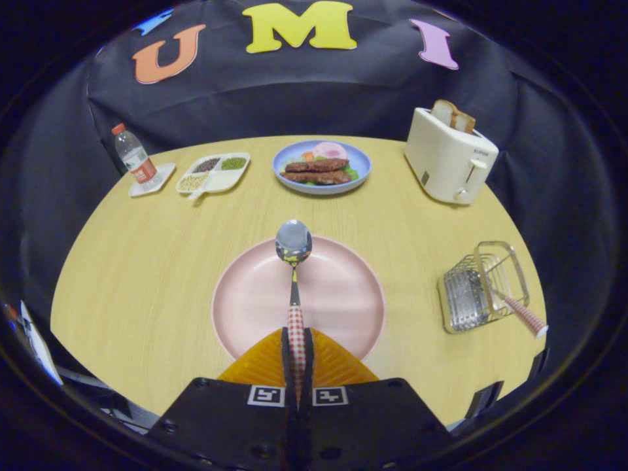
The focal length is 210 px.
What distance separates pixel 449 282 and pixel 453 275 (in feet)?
0.04

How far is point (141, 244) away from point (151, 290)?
0.394 feet

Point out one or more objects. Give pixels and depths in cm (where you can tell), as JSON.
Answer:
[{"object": "spoon", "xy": [294, 261]}, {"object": "water bottle", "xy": [134, 157]}, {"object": "pink plate", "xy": [250, 301], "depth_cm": 23.8}, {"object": "fork", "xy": [521, 314]}, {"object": "white toaster", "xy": [449, 157], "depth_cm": 28.2}, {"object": "wire cutlery holder", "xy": [482, 288]}]

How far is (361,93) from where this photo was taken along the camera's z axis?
1.657ft

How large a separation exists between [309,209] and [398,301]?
0.22 metres

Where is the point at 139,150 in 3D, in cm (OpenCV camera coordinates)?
(-39.5, -23.0, 31.2)

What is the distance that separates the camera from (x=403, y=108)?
0.54 metres

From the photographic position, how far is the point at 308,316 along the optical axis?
0.760 ft

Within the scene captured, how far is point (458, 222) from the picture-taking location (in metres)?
0.34

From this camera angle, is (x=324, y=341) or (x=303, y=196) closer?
(x=324, y=341)

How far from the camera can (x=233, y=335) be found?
0.20m

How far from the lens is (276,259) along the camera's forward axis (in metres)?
0.28

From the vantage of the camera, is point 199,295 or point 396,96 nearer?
point 199,295

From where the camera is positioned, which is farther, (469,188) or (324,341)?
(469,188)

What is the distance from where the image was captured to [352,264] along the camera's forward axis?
262 mm

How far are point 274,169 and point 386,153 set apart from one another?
1.034 feet

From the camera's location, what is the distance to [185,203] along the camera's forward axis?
363 mm

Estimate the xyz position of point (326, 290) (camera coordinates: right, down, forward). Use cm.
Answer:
(1.6, 7.8, 25.3)
